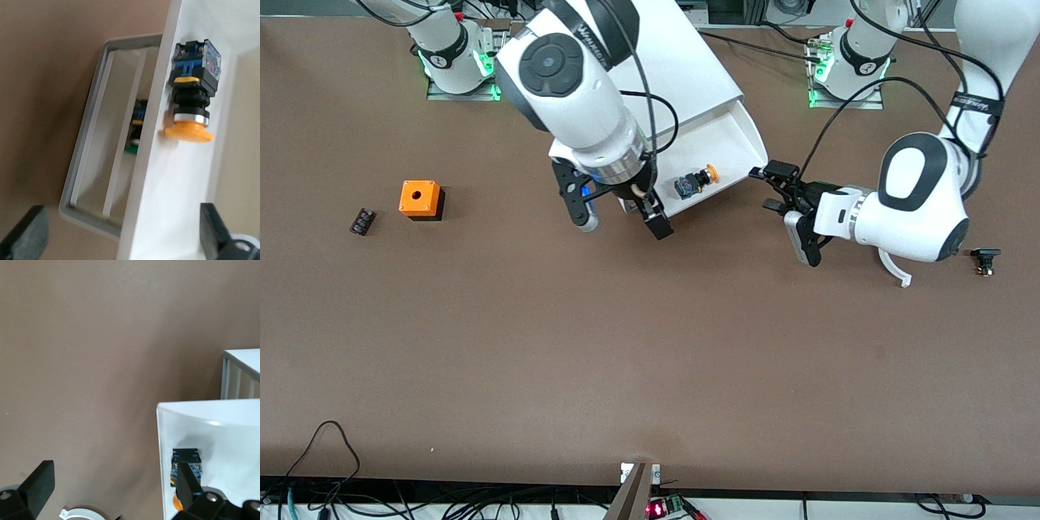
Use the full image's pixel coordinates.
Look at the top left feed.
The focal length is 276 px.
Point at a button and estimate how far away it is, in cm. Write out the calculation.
Position in the image: (193, 97)
Edge pixels: (185, 140), (198, 41)
Apparent size = sqrt((198 - 185)^2 + (140 - 41)^2) = 100 px
True size ≈ 8.3 cm
Distance from the camera = focal length * true size / apparent size = 276 * 8.3 / 100 = 22.9 cm
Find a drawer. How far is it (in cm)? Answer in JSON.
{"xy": [232, 148], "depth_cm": 32.9}
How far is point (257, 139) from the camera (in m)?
0.321
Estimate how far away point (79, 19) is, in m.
0.418
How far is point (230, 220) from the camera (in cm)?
31.5
